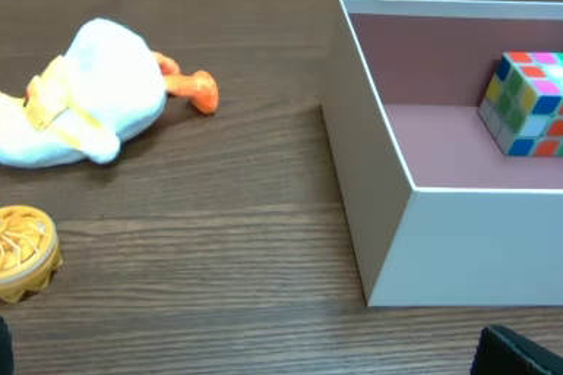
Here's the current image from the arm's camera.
<question>For someone being photographed and looking back at this camera, is the round toy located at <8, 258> on their right or left?</question>
<answer>right</answer>
<question>If the colourful puzzle cube located at <547, 100> slid into the round toy, which way would the round toy get knocked from the camera's view, left or right?</question>
<answer>left</answer>
<question>After rotating the image 180 degrees, is the duck on the right or left of the colourful puzzle cube located at <547, 100>?</question>
<answer>right</answer>
<question>In the camera's view, which direction should the gripper travel to get farther from the duck, left or right?</question>
<answer>right</answer>
